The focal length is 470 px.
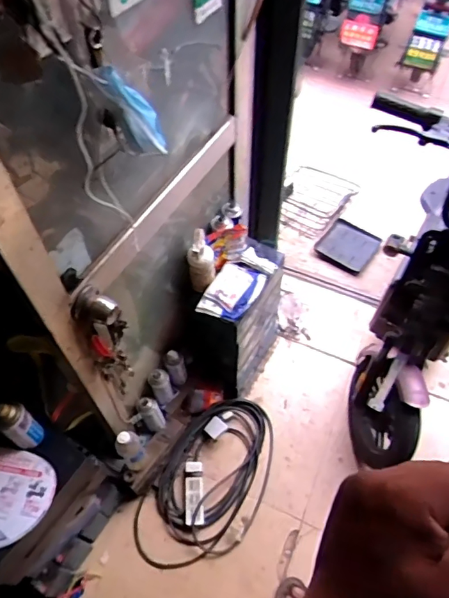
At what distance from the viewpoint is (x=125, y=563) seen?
4.767 ft

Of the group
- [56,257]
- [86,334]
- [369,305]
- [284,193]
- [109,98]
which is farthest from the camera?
[284,193]

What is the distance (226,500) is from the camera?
5.067 ft

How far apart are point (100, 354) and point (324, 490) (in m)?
0.981

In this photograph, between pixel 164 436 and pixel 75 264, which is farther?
pixel 164 436

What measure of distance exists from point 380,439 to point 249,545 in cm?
54.1

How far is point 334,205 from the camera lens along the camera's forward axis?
2.380 m

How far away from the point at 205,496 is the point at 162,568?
0.235 metres

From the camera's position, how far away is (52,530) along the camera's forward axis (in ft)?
3.954

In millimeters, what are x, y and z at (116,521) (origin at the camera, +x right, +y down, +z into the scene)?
(-337, 697, 1501)

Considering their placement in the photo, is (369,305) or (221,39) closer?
(221,39)

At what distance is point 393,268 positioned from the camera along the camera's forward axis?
2.227m

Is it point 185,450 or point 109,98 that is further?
point 185,450

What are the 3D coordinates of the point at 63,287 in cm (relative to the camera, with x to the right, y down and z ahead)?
(-28.7, -2.0, 85.0)

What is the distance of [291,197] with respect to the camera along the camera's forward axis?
7.857ft

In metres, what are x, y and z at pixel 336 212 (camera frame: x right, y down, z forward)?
(0.553, -0.427, 2.324)

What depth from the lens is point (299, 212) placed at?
2.384 m

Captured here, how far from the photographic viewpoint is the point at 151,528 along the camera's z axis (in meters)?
1.498

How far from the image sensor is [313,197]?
241.5cm

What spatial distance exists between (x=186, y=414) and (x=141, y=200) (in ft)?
2.733

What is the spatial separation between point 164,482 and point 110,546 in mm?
241

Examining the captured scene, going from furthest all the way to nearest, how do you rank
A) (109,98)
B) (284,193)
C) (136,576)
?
(284,193)
(136,576)
(109,98)

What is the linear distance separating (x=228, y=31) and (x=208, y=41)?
5.9 centimetres
